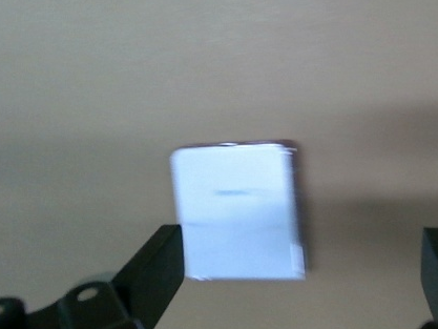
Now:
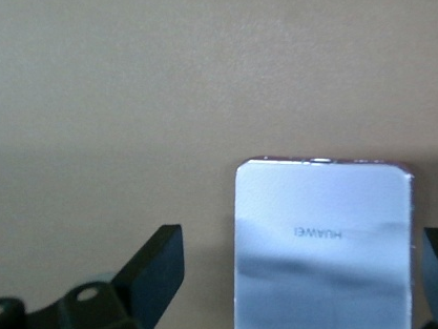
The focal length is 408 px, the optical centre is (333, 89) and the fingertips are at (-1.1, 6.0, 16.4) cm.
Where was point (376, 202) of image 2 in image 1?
[267, 169]
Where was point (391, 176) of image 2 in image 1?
[274, 151]
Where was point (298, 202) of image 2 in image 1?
[215, 174]
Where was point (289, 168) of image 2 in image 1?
[206, 152]
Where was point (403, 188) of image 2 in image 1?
[283, 159]
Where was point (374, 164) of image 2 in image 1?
[263, 144]
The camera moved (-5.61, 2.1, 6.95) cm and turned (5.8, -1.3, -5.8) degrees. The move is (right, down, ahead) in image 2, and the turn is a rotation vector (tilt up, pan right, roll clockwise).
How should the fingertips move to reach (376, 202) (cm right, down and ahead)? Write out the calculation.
Same point in image 1: (267, 169)
Lens distortion: small
With the camera's turn undone = (267, 169) rotated by (-5.8, 1.3, 5.8) degrees = (265, 206)
Disparity in x = 265 - 376 = -111 px
Pixels from centre = 265 - 333 = -68 px
Depth = (focal length * move right - pixels from centre * move ahead) / disparity = (408 * (-5.61) - (-68) * 6.95) / (-111) = (-2288.88 - (-472.6)) / (-111) = -1816.28 / (-111) = 16.4 cm
Right of the camera = (x - centre x) * depth / focal length = (376 - 333) * 16.4 / 408 = 1.7 cm
Down from the camera = (y - centre y) * depth / focal length = (202 - 89) * 16.4 / 408 = 4.5 cm
From the fingertips = (right, down, depth) - fingertips = (1.7, 4.5, 16.4) - (-1.1, 6.0, 16.4) = (2.8, -1.5, 0.0) cm
If I closed now, would that point be between the fingertips? maybe
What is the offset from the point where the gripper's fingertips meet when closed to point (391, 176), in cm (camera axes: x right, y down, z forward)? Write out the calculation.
Same point in image 1: (274, 151)
Lens distortion: small
With the camera's turn undone = (274, 151) rotated by (-5.8, 1.3, 5.8) degrees = (274, 188)
Disparity in x = 274 - 391 = -117 px
Pixels from centre = 274 - 333 = -59 px
Depth = (focal length * move right - pixels from centre * move ahead) / disparity = (408 * (-5.61) - (-59) * 6.95) / (-117) = (-2288.88 - (-410.05)) / (-117) = -1878.83 / (-117) = 16.1 cm
Right of the camera = (x - centre x) * depth / focal length = (391 - 333) * 16.1 / 408 = 2.3 cm
Down from the camera = (y - centre y) * depth / focal length = (176 - 89) * 16.1 / 408 = 3.4 cm
From the fingertips = (right, down, depth) - fingertips = (2.3, 3.4, 16.1) - (-1.1, 6.0, 16.4) = (3.4, -2.6, -0.3) cm
If I closed now, would that point be between the fingertips? no
